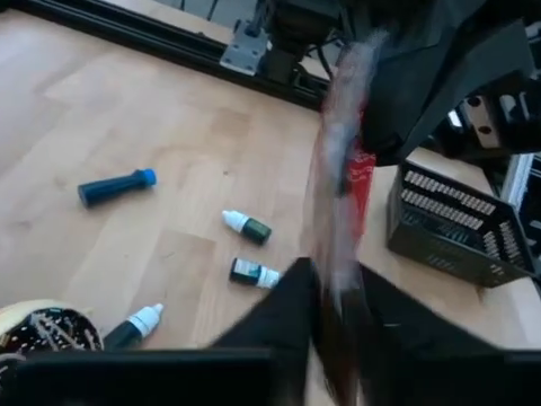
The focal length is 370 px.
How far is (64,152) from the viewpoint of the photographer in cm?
35.5

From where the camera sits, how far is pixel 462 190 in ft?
1.383

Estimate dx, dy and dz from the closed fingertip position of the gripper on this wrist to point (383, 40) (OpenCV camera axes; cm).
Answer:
(2.5, -7.9, 2.1)

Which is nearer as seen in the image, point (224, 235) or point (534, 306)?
point (224, 235)

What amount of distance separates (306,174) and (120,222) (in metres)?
0.211

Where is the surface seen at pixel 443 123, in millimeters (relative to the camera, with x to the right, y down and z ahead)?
(101, -46, 207)

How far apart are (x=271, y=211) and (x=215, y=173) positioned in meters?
0.073

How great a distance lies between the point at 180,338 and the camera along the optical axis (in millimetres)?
266

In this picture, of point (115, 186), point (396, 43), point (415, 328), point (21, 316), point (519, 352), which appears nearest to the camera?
point (519, 352)

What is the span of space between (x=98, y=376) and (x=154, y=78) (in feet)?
1.622

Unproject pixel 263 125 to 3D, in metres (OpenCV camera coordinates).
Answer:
(-0.009, -0.100, 0.474)

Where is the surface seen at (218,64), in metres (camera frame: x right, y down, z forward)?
(-0.073, -0.193, 0.516)

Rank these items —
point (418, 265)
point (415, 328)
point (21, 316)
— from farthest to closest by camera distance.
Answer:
1. point (418, 265)
2. point (21, 316)
3. point (415, 328)

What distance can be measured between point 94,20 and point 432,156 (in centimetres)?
51.7

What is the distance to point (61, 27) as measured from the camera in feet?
1.633

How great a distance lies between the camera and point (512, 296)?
0.388 metres

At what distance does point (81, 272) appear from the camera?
0.280 meters

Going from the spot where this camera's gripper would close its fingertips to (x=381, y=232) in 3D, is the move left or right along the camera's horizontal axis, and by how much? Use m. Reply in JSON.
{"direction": "right", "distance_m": 0.107}

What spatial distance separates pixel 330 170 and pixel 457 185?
381 millimetres

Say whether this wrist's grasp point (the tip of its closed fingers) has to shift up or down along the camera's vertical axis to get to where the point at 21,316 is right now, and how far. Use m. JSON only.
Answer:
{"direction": "down", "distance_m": 0.035}

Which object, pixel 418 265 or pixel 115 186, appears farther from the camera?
pixel 418 265

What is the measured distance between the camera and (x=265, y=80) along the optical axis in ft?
1.706

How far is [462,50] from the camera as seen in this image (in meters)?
0.131

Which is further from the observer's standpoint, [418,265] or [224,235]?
[418,265]

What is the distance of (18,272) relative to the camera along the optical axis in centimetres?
26.8

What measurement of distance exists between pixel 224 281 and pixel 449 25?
0.808 feet

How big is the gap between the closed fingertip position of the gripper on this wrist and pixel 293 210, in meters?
0.278
